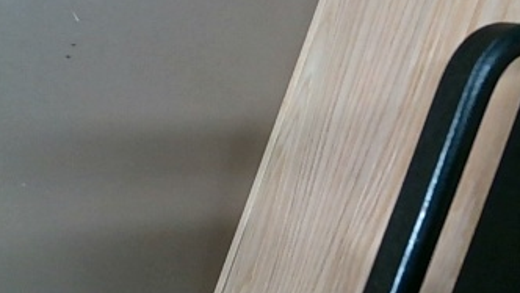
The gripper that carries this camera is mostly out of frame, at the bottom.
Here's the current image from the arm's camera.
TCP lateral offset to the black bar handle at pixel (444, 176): Right: 0.053 meters.
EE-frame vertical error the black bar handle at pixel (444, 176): Up: 0.037 meters.
